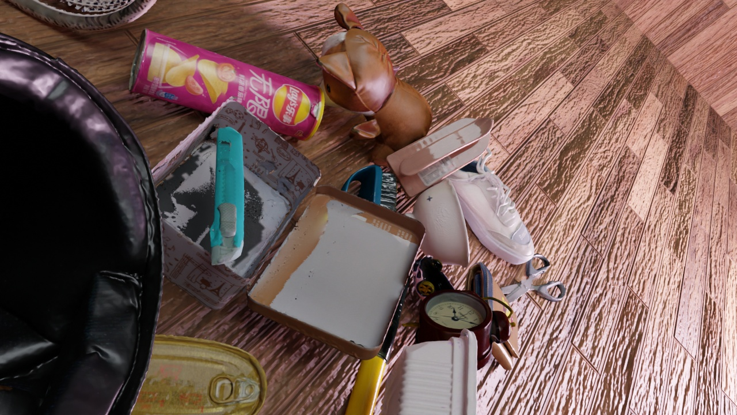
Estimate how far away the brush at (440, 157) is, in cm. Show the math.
Edge pixels: (397, 179), (493, 121)
True size across the view ≈ 14.8 cm
Size in the image = √((493 − 397)² + (179 − 121)²) = 112 px
Focal length ≈ 530 px
Distance from the camera = focal length × true size ÷ size in the image = 530 × 14.8 ÷ 112 = 70.0 cm
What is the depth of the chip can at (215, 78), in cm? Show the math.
Edge pixels: (134, 58), (323, 112)
True size across the view ≈ 22.9 cm
Size in the image = √((323 − 134)² + (112 − 58)²) = 197 px
Distance from the camera = focal length × true size ÷ size in the image = 530 × 22.9 ÷ 197 = 61.6 cm
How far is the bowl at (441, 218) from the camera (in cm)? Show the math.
Edge pixels: (430, 187), (465, 267)
True size across the view ≈ 11.2 cm
Size in the image = √((465 − 430)² + (267 − 187)²) = 87 px
Distance from the camera = focal length × true size ÷ size in the image = 530 × 11.2 ÷ 87 = 68.2 cm
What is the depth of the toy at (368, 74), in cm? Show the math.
Edge pixels: (334, 11), (425, 135)
True size across the view ≈ 20.5 cm
Size in the image = √((425 − 334)² + (135 − 11)²) = 154 px
Distance from the camera = focal length × true size ÷ size in the image = 530 × 20.5 ÷ 154 = 70.6 cm
